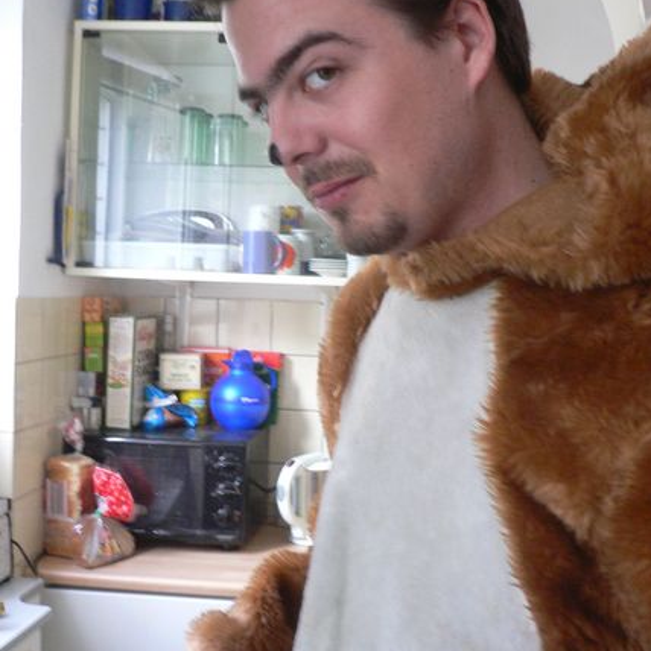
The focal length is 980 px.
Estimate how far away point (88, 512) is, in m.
2.285
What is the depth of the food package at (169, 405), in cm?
258.4
